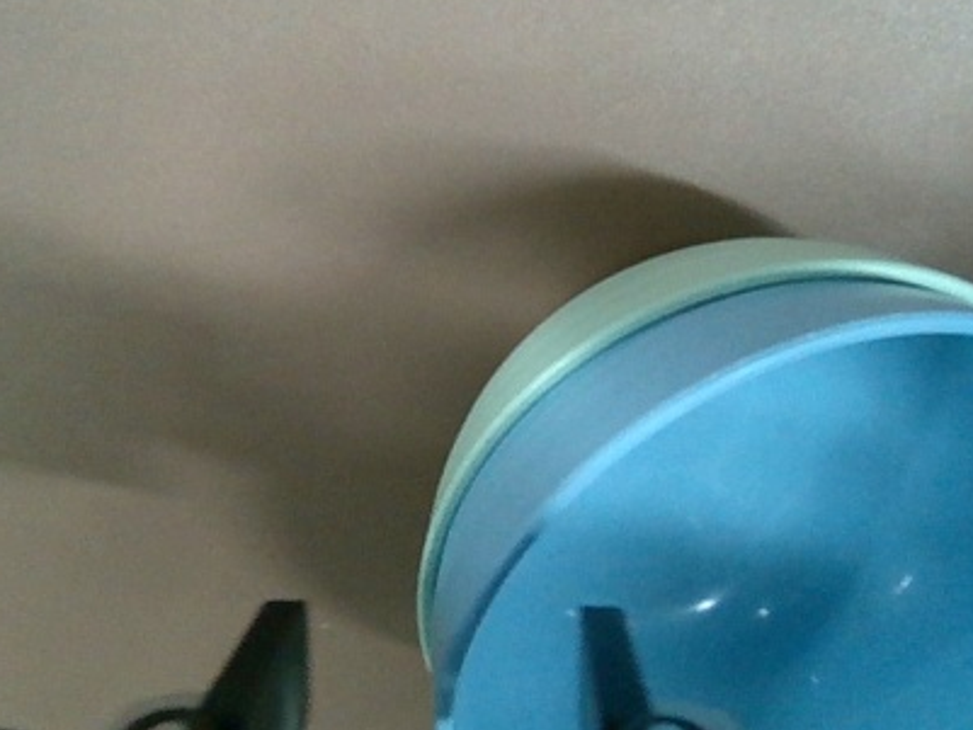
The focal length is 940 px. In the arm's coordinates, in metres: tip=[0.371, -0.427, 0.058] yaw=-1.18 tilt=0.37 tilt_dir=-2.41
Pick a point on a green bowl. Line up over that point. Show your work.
Green bowl: pixel (578, 331)
Spot straight below the gripper: (441, 688)
Gap right in the picture ≈ 0.028 m
Gap up in the picture ≈ 0.055 m
Picture right, in the arm's axes = (cos(yaw), sin(yaw)) = (cos(-1.18), sin(-1.18)) = (0.381, -0.925)
Picture up, in the arm's axes = (-sin(yaw), cos(yaw)) = (0.925, 0.381)
Move = gap right · picture right + gap up · picture up = 0.028 · (0.381, -0.925) + 0.055 · (0.925, 0.381) = (0.062, -0.005) m
Goal = tip + move = (0.371, -0.427) + (0.062, -0.005) = (0.433, -0.432) m
Distance to move = √(0.062² + (-0.005)²) = 0.062 m
Lined up already (within 0.02 m)? 0.062 ≥ 0.02, so no
